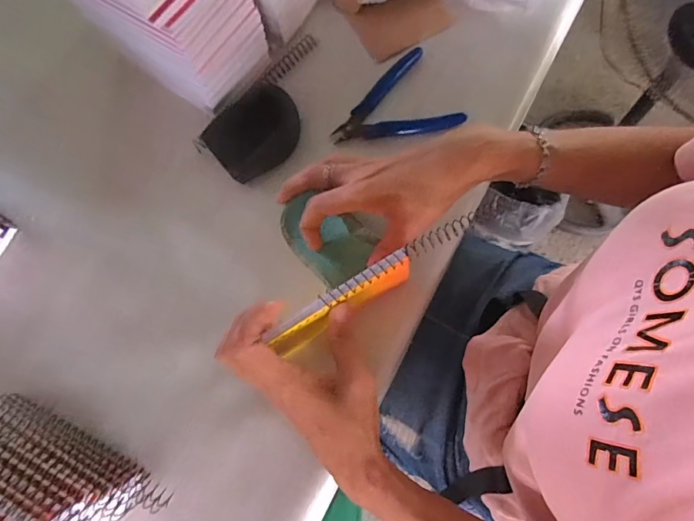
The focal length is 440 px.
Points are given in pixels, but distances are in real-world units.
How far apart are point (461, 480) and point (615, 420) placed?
30.4 cm

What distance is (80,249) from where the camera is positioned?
43.1 cm

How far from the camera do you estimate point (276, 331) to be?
11.93 inches

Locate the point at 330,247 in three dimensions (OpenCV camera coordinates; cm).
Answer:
(-1.1, -0.9, 38.4)

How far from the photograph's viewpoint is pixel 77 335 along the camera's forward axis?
40.3 centimetres

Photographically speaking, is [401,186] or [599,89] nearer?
[401,186]

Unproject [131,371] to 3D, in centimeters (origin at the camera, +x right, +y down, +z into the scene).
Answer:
(-17.4, 9.4, 38.4)

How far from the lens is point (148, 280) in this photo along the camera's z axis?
41.4cm

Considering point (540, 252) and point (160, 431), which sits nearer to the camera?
point (160, 431)

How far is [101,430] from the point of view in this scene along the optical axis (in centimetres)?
37.0

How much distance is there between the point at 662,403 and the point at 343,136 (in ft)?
1.097

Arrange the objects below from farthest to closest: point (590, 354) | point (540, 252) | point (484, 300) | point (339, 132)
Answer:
1. point (540, 252)
2. point (484, 300)
3. point (339, 132)
4. point (590, 354)

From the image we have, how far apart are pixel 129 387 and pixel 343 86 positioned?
1.075 feet

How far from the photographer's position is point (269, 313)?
29.6 centimetres

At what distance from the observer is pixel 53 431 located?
35.3 cm

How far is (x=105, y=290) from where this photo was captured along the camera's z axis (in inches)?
16.39

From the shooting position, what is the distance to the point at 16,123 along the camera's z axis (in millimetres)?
462

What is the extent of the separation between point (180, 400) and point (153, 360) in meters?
0.042

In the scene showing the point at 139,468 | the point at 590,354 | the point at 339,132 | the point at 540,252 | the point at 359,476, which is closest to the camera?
the point at 590,354

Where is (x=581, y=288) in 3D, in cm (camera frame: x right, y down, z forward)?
(17.0, 2.0, 29.4)

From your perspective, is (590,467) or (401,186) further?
(401,186)

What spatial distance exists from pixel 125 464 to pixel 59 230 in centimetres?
21.8

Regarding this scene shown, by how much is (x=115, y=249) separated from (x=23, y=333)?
101mm
